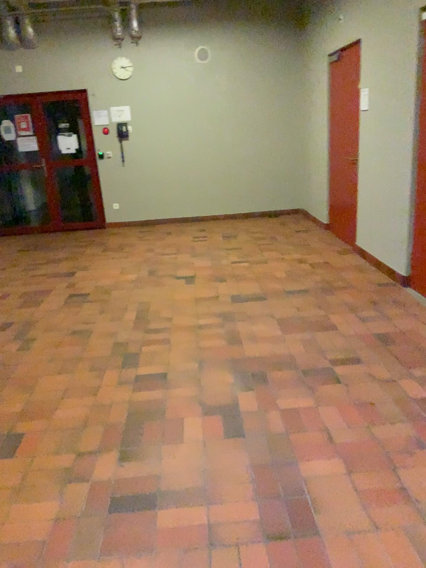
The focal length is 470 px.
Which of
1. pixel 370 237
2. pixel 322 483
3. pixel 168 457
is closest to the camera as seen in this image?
pixel 322 483

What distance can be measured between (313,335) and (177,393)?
3.68ft

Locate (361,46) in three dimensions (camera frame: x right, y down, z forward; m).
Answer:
(1.50, -2.32, 4.74)

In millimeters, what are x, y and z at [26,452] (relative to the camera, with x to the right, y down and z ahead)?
(-901, 850, 2299)

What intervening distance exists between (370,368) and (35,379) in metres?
2.07

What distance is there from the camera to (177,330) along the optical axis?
11.7 feet

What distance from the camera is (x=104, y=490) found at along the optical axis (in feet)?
6.62

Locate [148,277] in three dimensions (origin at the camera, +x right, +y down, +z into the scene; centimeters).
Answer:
(-65, 0, 485)

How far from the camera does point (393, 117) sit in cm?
409

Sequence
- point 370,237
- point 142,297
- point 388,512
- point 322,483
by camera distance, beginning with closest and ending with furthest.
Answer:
point 388,512 < point 322,483 < point 142,297 < point 370,237

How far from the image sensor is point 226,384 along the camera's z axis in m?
2.79

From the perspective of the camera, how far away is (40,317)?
13.1 feet

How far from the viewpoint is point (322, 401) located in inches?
100.0

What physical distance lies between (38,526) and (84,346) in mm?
1633

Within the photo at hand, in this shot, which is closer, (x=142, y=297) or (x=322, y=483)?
(x=322, y=483)

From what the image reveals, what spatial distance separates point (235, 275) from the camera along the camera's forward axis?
15.6 feet

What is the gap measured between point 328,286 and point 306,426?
2.13 meters

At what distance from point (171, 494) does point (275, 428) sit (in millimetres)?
633

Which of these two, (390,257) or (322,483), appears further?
(390,257)

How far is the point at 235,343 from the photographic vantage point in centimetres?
328

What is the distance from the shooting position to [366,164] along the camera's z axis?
15.8 ft

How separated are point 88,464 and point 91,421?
1.12 ft
